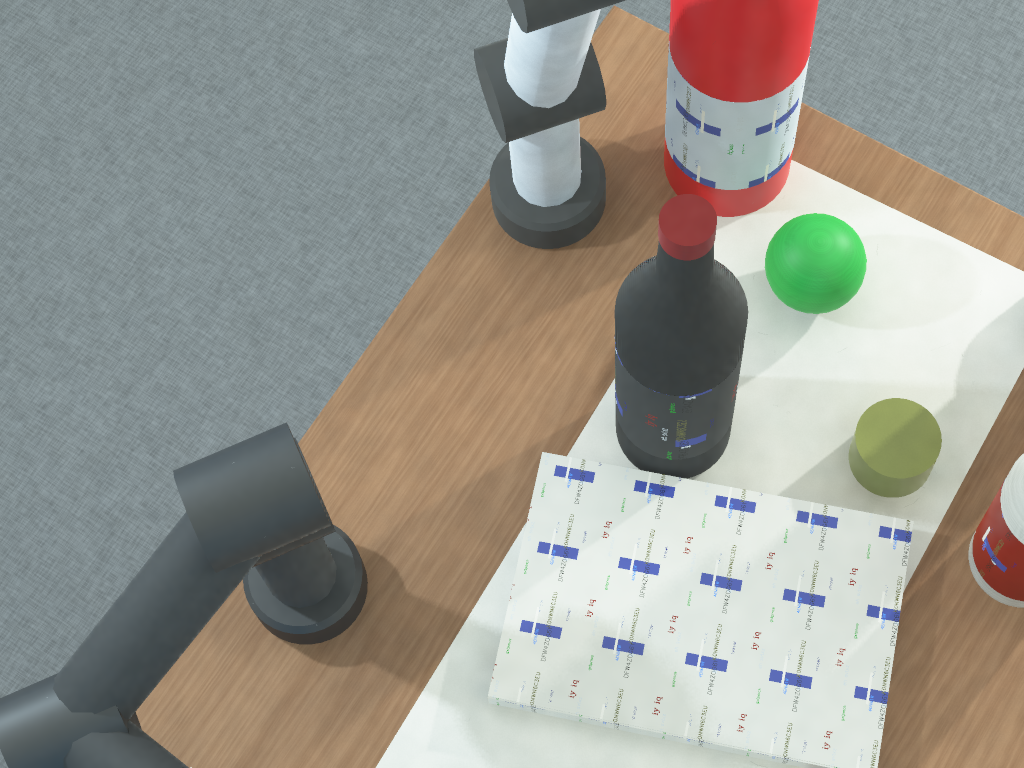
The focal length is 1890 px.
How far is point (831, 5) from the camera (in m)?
2.109
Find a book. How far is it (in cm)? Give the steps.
Position in the image: (704, 614)
Endpoints: (514, 580), (894, 650)
Size in the image = sqrt((894 - 514)**2 + (650 - 580)**2) = 386 px
True size ~ 24.0 cm
Distance = focal length * true size / size in the image = 1890 * 24.0 / 386 = 117.5 cm
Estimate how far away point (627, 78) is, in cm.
135.3
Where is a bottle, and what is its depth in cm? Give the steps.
Position in the image: (679, 347)
Endpoints: (615, 336), (744, 336)
Size in the image = 744 - 615 = 129 px
True size ~ 7.3 cm
Distance = focal length * true size / size in the image = 1890 * 7.3 / 129 = 107.0 cm
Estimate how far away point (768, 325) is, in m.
1.276
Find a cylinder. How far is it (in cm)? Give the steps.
Position in the image: (894, 447)
Endpoints: (879, 495), (910, 400)
Size in the image = sqrt((910 - 879)**2 + (495 - 400)**2) = 100 px
True size ~ 6.4 cm
Distance = focal length * true size / size in the image = 1890 * 6.4 / 100 = 121.0 cm
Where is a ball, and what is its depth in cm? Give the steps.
Position in the image: (815, 263)
Endpoints: (765, 263), (866, 263)
Size in the image = 866 - 765 = 101 px
True size ~ 6.5 cm
Distance = focal length * true size / size in the image = 1890 * 6.5 / 101 = 121.6 cm
